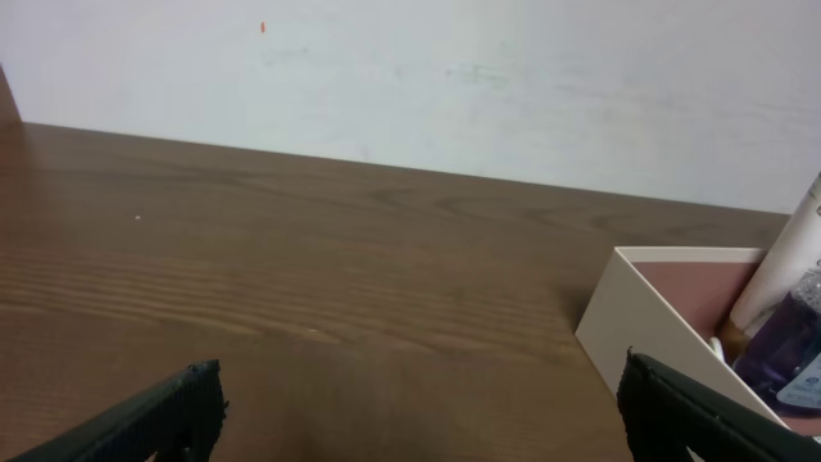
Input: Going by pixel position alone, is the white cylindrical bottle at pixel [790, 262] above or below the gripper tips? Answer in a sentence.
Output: The white cylindrical bottle at pixel [790, 262] appears above the gripper tips in the photo.
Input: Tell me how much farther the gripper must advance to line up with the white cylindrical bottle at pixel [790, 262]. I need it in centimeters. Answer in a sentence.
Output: The axial distance from the jaws to the white cylindrical bottle at pixel [790, 262] is 19.5 centimeters.
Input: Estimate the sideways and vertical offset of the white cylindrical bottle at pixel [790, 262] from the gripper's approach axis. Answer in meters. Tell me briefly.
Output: Go 0.280 meters to the right and 0.082 meters down.
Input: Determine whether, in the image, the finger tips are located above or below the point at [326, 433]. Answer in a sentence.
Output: The finger tips appear above the point at [326, 433] in the image.
